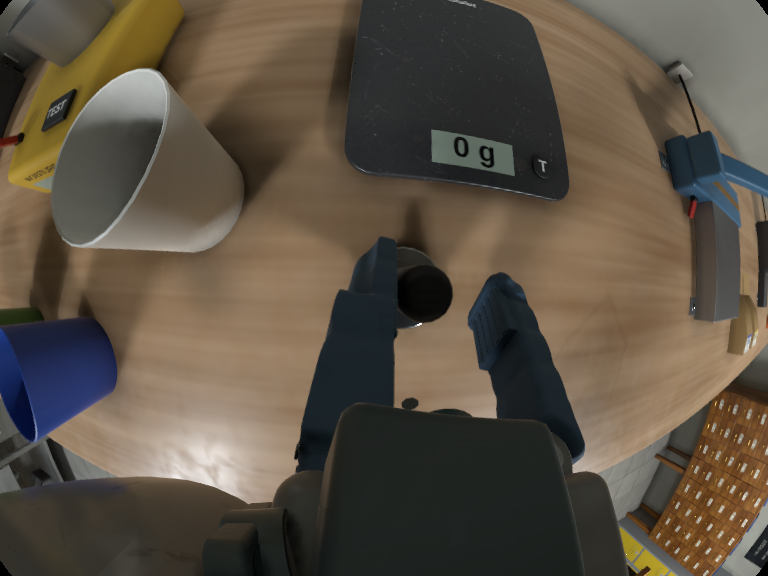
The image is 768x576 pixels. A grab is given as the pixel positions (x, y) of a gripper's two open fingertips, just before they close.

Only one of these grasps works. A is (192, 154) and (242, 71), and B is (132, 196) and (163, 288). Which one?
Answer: B

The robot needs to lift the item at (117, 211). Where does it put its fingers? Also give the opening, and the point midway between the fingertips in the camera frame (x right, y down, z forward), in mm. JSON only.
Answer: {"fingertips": [[132, 270], [210, 99]], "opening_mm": 90, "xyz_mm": [-102, -50, 97]}

